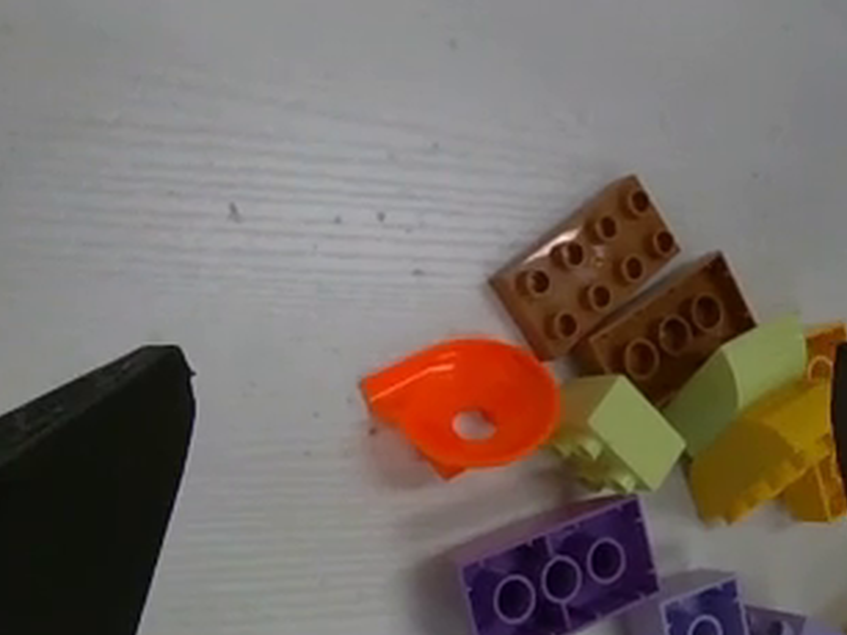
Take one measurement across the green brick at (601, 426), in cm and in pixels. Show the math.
Actual span ≈ 4.1 cm
Edge pixels: (563, 385), (655, 484)
Span in pixels = √((655 − 563)² + (484 − 385)²) = 135 px
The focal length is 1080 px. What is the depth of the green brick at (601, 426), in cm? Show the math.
Depth = focal length × actual span / span in pixels = 1080 × 4.1 / 135 = 32.8 cm
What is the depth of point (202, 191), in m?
0.296
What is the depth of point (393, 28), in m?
0.333
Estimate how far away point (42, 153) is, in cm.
27.7
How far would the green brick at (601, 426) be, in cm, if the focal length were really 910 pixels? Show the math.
Depth = focal length × actual span / span in pixels = 910 × 4.1 / 135 = 27.6 cm
